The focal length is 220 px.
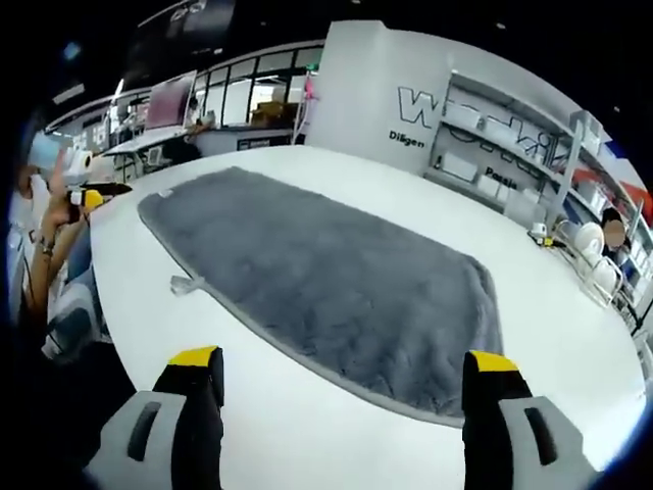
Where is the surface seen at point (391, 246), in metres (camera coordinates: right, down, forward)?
(0.087, -0.013, 0.338)

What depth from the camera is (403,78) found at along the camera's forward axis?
1.923m

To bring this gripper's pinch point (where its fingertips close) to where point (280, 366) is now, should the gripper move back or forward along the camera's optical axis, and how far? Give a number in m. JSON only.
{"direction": "forward", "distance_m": 0.027}

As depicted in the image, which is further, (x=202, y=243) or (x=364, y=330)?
(x=202, y=243)

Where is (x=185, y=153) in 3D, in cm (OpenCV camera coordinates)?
(-206.4, -137.9, 216.0)

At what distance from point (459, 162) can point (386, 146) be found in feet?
3.200

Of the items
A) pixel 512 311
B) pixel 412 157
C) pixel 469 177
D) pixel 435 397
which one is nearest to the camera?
pixel 435 397

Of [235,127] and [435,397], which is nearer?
[435,397]

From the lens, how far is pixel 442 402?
137 mm

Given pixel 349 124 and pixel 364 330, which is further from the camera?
pixel 349 124

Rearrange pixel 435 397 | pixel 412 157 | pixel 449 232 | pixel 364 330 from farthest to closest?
pixel 412 157, pixel 449 232, pixel 364 330, pixel 435 397

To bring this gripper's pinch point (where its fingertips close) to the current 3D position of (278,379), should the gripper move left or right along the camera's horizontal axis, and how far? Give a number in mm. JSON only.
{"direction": "left", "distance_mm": 57}

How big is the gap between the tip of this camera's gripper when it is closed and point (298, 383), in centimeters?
6.4

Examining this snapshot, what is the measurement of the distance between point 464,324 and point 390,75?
2.966 meters

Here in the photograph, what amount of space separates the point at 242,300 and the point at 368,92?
9.595 ft

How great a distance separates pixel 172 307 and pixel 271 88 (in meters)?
4.606

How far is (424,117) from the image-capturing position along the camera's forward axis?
6.852 ft

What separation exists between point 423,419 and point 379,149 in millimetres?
2865

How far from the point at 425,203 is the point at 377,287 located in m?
0.462

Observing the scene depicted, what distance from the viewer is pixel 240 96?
3.503 m

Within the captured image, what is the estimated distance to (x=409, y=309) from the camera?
229 mm

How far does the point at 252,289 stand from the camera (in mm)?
214

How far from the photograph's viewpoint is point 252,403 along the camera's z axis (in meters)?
0.123

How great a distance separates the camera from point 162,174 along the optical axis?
0.508 m

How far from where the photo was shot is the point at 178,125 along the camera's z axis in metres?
0.521

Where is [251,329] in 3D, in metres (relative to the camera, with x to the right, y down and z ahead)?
(-0.077, 0.067, 0.177)

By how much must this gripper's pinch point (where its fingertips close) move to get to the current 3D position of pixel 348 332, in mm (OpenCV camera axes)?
(0, 17, 64)
